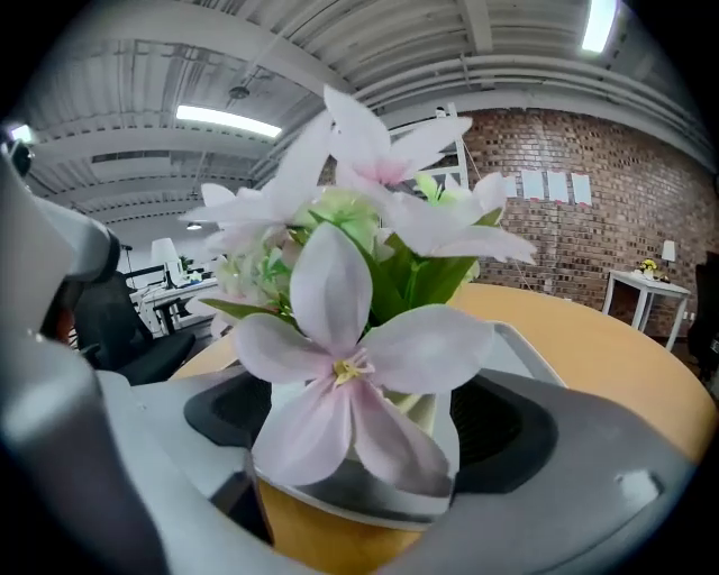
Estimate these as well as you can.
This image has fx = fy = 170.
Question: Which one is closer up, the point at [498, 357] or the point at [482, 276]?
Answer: point at [498, 357]

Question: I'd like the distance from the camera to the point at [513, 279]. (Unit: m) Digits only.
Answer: 1.43

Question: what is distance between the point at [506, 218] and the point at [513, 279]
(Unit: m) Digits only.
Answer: 0.64

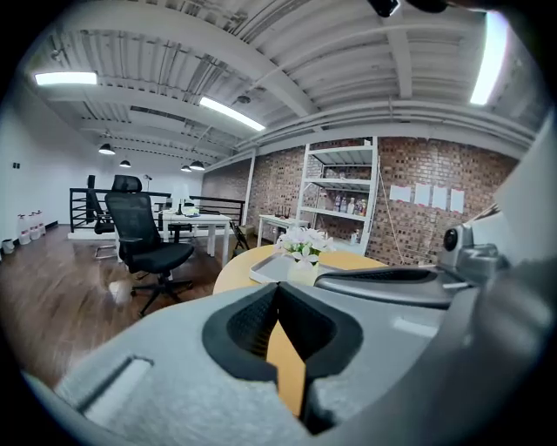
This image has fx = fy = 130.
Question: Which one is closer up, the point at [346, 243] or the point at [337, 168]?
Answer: point at [346, 243]

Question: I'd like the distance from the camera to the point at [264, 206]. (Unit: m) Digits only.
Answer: 3.54

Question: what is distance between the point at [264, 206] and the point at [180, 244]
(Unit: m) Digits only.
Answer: 2.53

